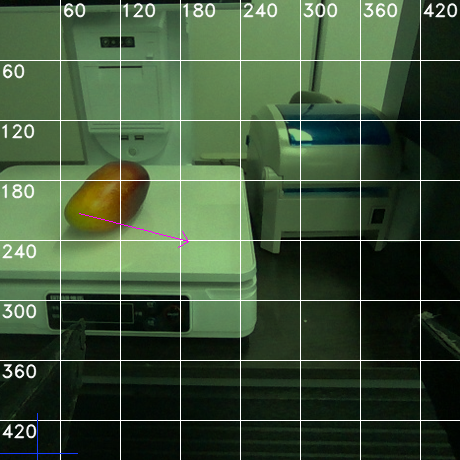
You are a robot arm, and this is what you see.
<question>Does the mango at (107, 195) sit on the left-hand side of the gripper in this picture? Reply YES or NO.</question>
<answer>YES</answer>
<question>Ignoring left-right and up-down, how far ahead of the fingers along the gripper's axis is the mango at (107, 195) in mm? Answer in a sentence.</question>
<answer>That'd be 283 mm.</answer>
